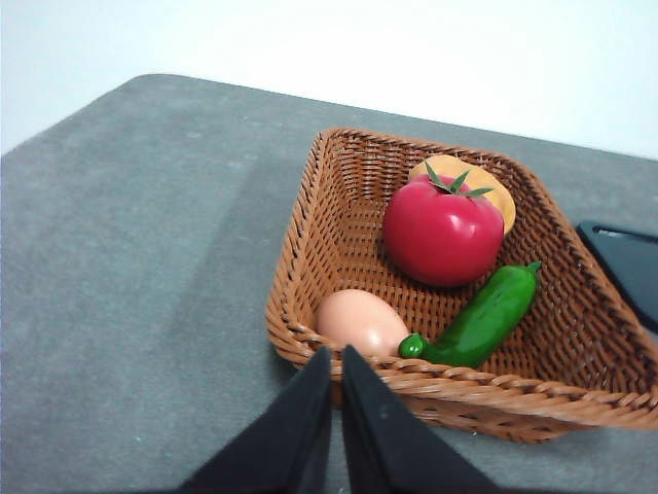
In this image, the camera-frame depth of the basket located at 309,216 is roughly 0.285 m.
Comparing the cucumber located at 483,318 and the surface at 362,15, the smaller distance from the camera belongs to the cucumber located at 483,318.
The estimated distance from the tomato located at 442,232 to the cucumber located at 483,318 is 0.061 m.
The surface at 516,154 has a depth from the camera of 0.649 m.
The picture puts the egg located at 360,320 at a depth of 0.242 m.
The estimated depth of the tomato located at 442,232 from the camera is 0.302 m.
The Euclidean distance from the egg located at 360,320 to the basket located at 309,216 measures 0.077 m.
